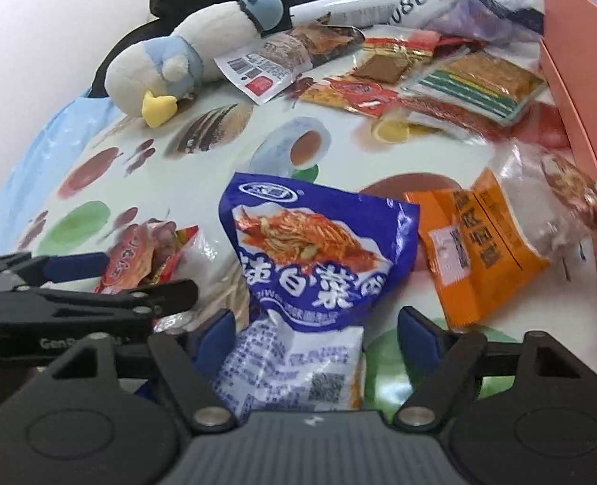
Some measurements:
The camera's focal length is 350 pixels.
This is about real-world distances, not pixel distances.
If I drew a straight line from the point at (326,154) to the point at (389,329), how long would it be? approx. 16 cm
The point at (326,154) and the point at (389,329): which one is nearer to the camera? the point at (389,329)
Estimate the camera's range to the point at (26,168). approx. 51 cm
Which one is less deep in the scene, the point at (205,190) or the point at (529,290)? the point at (529,290)
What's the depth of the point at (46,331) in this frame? approx. 11 cm
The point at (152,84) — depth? approx. 37 cm
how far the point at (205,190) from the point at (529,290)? approx. 25 cm
